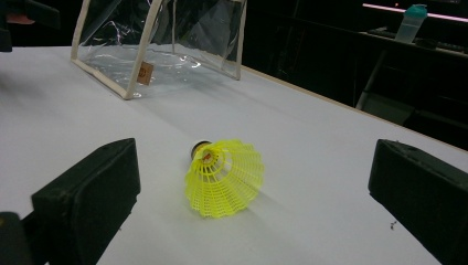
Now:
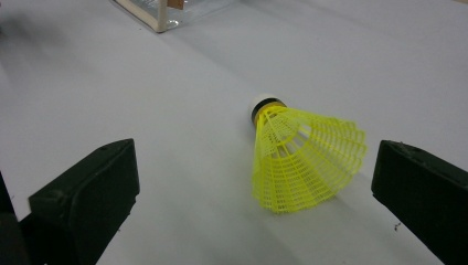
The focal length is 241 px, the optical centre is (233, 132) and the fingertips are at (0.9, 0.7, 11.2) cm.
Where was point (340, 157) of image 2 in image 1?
[250, 178]
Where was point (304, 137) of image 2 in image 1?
[228, 168]
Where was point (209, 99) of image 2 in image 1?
[159, 145]
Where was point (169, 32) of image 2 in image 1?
[134, 100]
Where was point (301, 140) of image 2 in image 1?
[226, 171]
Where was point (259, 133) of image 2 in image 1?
[194, 158]
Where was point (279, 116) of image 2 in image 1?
[212, 152]
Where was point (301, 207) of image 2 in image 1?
[223, 214]
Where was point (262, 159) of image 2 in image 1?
[196, 181]
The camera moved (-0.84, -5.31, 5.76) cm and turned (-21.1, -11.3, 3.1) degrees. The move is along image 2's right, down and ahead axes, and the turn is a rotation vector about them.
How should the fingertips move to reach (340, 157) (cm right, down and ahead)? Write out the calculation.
Same point in image 1: (250, 178)
Lens distortion: small
Corrected for the turn = (250, 178) rotated by (21.1, 11.3, -3.1) degrees = (300, 86)
Shift in y = 86 − 157 = -71 px
Pixels from centre = 86 − 132 = -46 px
Depth = (focal length × move down − pixels from centre × move ahead) / shift = (241 × (-5.31) − (-46) × 5.76) / (-71) = (-1279.71 − (-264.96)) / (-71) = -1014.75 / (-71) = 14.3 cm
Right of the camera = (x − centre x) × depth / focal length = (340 − 233) × 14.3 / 241 = 6.3 cm
Down from the camera = (y − centre y) × depth / focal length = (157 − 132) × 14.3 / 241 = 1.5 cm
Offset = (right, down, depth) − fingertips = (6.3, 1.5, 14.3) − (0.9, 0.7, 11.2) = (5.4, 0.8, 3.1) cm
Between the fingers? no
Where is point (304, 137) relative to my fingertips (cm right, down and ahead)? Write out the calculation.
Same point in image 1: (228, 168)
Lens distortion: small
Corrected for the turn = (228, 168) rotated by (21.1, 11.3, -3.1) degrees = (276, 77)
Shift in y = 77 − 137 = -60 px
Pixels from centre = 77 − 132 = -55 px
Depth = (focal length × move down − pixels from centre × move ahead) / shift = (241 × (-5.31) − (-55) × 5.76) / (-60) = (-1279.71 − (-316.8)) / (-60) = -962.91 / (-60) = 16.0 cm
Right of the camera = (x − centre x) × depth / focal length = (304 − 233) × 16.0 / 241 = 4.7 cm
Down from the camera = (y − centre y) × depth / focal length = (137 − 132) × 16.0 / 241 = 0.3 cm
Offset = (right, down, depth) − fingertips = (4.7, 0.3, 16.0) − (0.9, 0.7, 11.2) = (3.8, -0.4, 4.8) cm
Between the fingers? no
